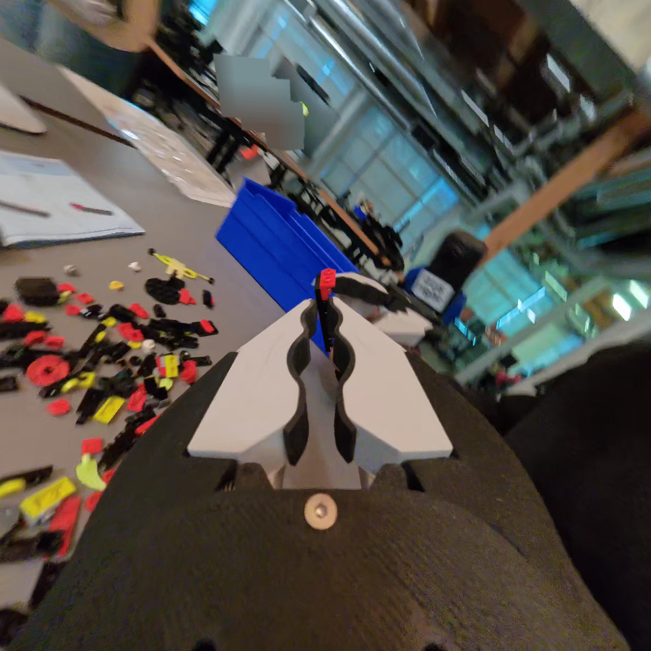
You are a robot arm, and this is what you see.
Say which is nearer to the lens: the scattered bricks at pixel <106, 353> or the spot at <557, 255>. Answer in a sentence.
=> Pretty sure it's the scattered bricks at pixel <106, 353>.
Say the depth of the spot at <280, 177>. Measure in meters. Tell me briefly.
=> Approximately 3.96 m.
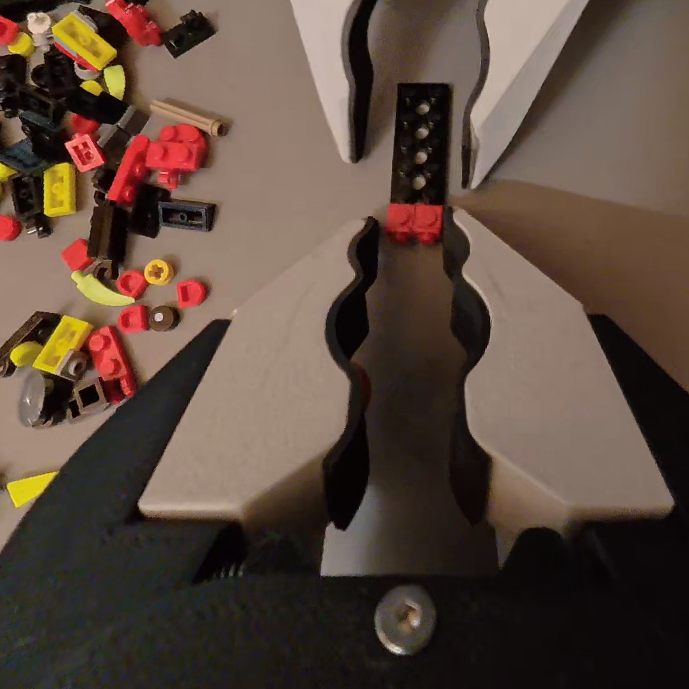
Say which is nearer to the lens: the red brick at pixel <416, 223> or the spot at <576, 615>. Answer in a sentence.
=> Pretty sure it's the spot at <576, 615>.
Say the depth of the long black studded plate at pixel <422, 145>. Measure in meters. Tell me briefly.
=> Approximately 0.15 m.
